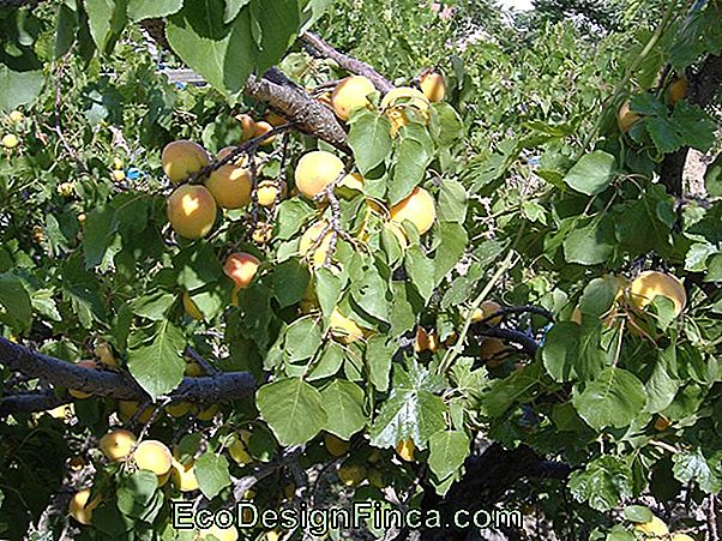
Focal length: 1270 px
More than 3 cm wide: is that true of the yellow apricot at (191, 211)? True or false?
true
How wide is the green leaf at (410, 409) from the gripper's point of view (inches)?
That'd be about 3.1 in.
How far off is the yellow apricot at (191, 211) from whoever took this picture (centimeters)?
The depth is 107.8 cm.
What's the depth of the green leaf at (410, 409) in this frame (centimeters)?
Maybe 116.3 cm.
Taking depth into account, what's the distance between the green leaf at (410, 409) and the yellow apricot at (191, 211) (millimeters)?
Straight line: 274 mm.
